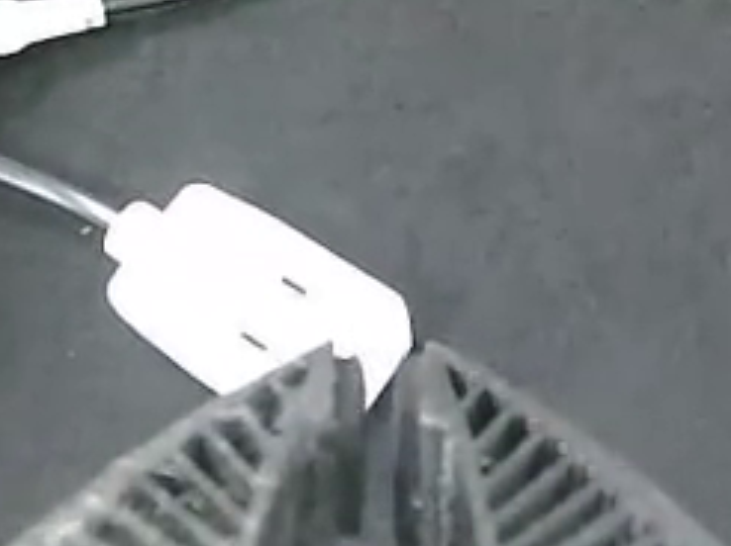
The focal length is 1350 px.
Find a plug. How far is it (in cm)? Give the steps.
Position in the image: (218, 283)
Edge pixels: (203, 380), (293, 233)
Span in the image = √((293 - 203)² + (380 - 233)²) = 172 px
Actual span ≈ 3.0 cm
Distance = focal length × actual span / span in the image = 1350 × 3.0 / 172 = 23.5 cm
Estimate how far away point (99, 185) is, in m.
0.262
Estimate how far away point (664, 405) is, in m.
0.240
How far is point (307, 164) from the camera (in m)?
0.261
